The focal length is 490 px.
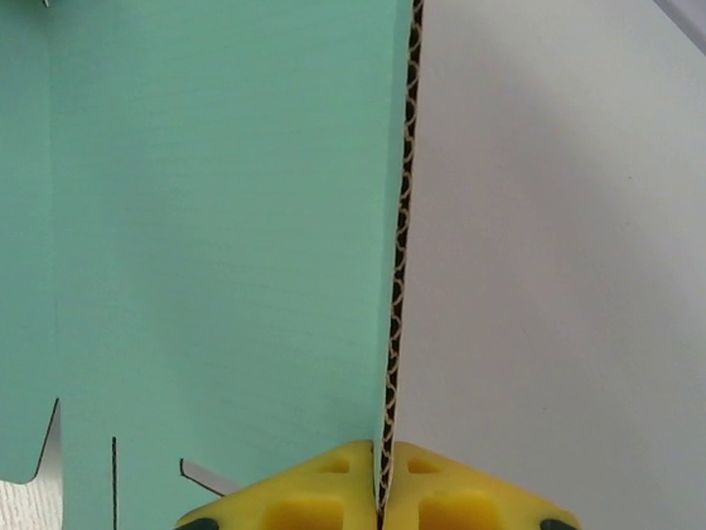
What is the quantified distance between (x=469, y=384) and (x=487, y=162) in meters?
0.150

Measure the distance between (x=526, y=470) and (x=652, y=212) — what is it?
0.194 m

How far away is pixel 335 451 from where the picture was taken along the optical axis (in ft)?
0.275

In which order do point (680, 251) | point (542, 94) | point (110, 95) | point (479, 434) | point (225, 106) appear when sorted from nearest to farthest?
point (225, 106) → point (110, 95) → point (479, 434) → point (680, 251) → point (542, 94)

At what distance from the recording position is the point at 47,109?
188 millimetres

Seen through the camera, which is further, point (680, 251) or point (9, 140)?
point (680, 251)

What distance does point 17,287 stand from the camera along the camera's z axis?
191 millimetres

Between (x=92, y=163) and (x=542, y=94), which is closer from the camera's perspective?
(x=92, y=163)

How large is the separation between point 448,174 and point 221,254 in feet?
0.695

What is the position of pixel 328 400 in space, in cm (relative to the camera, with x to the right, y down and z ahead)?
(-0.6, 3.1, 11.3)

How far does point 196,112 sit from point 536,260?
221mm

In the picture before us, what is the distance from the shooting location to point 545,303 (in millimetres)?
282

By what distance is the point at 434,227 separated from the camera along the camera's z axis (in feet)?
0.981

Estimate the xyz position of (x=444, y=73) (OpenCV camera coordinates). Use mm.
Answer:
(67, -139, 358)

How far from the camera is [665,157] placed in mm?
341

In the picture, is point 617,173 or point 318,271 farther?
point 617,173

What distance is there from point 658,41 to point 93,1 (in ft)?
1.374

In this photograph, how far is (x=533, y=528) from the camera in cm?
6.0

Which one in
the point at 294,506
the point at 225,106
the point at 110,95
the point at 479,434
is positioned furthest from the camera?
the point at 479,434

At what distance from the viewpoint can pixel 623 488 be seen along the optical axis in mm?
240

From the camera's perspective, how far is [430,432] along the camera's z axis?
0.246 m

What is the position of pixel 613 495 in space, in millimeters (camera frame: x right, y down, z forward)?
(131, 116, 238)

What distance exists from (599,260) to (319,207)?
0.243 meters
